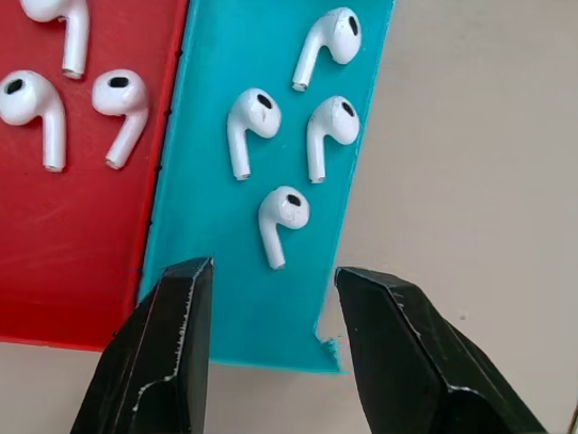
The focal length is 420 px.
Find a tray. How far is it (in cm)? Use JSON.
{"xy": [28, 254], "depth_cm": 13.8}
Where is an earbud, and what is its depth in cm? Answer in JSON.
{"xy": [25, 96], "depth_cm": 12.1}
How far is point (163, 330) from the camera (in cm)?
6.7
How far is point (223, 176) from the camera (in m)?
0.147
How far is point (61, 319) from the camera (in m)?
0.136
